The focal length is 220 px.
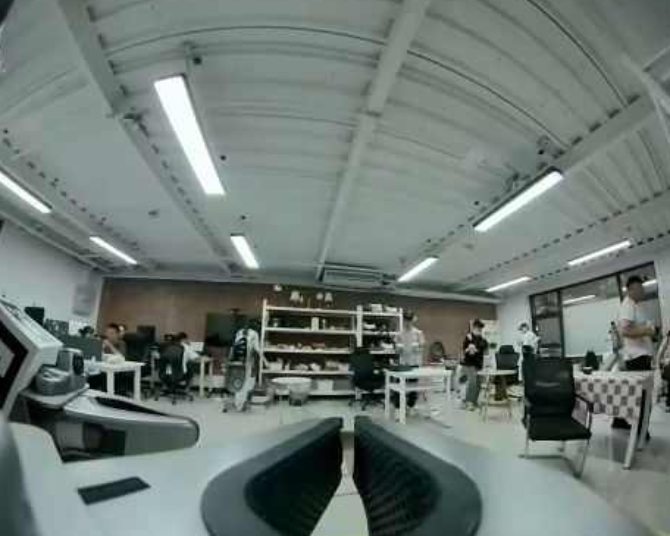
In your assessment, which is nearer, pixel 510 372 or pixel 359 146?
pixel 359 146

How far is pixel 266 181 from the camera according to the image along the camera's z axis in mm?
2449

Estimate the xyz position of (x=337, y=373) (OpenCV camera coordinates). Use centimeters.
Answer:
(2.6, 205.8, 400.8)

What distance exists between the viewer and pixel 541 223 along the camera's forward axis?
255.5cm

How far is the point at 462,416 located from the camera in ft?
8.294

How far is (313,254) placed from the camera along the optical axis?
422.6 cm

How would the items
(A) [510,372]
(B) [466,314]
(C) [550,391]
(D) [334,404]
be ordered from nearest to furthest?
(C) [550,391]
(A) [510,372]
(D) [334,404]
(B) [466,314]

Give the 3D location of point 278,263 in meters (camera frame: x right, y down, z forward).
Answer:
(-1.116, -0.101, 4.380)

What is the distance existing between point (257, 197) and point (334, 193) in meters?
0.936

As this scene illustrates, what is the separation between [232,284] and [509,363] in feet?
18.784

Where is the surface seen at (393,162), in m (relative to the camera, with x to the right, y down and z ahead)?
(0.559, -1.069, 2.136)

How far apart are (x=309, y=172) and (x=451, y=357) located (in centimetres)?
491.4

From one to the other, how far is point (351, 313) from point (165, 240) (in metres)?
3.771

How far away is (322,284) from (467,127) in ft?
12.582

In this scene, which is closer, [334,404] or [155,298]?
[334,404]

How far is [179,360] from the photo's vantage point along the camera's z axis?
3037mm

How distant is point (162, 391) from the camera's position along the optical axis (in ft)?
10.327

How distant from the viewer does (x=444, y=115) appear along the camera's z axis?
157.1cm

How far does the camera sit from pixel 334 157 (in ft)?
7.010

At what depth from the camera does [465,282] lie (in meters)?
4.803

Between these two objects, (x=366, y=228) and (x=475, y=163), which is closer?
(x=475, y=163)

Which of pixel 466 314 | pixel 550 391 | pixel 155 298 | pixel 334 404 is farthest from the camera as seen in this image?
pixel 466 314

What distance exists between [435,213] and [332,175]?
1.459m
